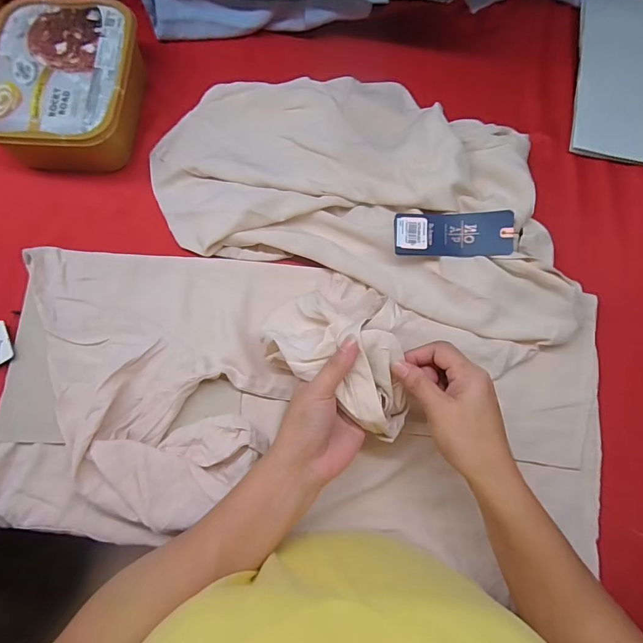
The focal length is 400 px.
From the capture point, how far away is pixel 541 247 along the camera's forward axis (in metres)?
0.43

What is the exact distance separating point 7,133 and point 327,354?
0.42 metres

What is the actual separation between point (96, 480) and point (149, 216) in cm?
29.3

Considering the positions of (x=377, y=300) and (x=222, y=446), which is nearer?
(x=222, y=446)

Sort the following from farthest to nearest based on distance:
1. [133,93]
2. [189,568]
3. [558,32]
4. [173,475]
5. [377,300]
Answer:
[558,32]
[133,93]
[377,300]
[173,475]
[189,568]

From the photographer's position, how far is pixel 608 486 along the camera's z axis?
0.41m

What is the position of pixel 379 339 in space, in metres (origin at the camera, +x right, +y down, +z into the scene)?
(0.049, 0.016, 0.343)

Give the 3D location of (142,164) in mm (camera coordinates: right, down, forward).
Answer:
(-225, -197, 493)

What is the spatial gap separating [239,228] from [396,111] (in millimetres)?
255

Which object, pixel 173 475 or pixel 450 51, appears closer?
pixel 173 475

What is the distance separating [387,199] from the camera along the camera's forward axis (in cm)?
45.2

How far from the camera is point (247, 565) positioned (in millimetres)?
297

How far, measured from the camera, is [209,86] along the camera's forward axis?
0.53 meters

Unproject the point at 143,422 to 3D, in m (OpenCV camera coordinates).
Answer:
(-0.180, 0.103, 0.393)

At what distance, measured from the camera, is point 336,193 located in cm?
46.6

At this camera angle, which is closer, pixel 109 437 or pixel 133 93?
pixel 109 437

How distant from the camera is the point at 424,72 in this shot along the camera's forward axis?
0.53 meters

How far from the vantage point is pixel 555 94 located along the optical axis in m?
0.53

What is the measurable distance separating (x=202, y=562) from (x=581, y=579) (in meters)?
0.28

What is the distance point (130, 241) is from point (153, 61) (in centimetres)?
27.9

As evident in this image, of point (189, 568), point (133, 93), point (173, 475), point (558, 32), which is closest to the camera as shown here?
point (189, 568)

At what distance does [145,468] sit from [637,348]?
1.725ft

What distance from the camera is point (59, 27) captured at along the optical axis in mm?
462
